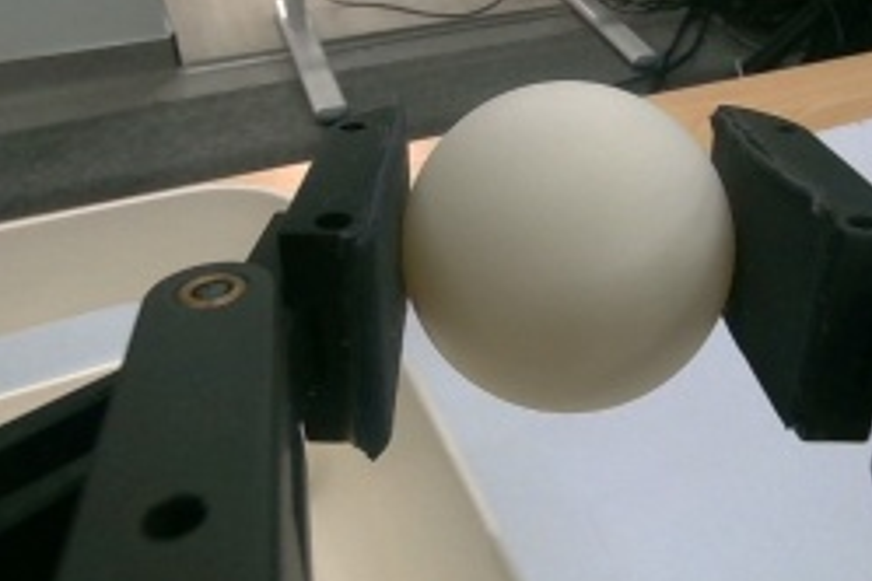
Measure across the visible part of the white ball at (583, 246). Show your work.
Real size ≈ 4.4 cm
Edges: (407, 246), (733, 246)
Size in pixels = 733 - 407 = 326 px
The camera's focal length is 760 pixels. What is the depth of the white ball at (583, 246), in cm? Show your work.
Distance from the camera = focal length × real size / size in pixels = 760 × 4.4 / 326 = 10.3 cm
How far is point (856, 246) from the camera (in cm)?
8.0
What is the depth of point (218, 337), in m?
0.069
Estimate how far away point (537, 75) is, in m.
1.908
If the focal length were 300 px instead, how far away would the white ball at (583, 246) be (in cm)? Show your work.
Distance from the camera = focal length × real size / size in pixels = 300 × 4.4 / 326 = 4.0 cm
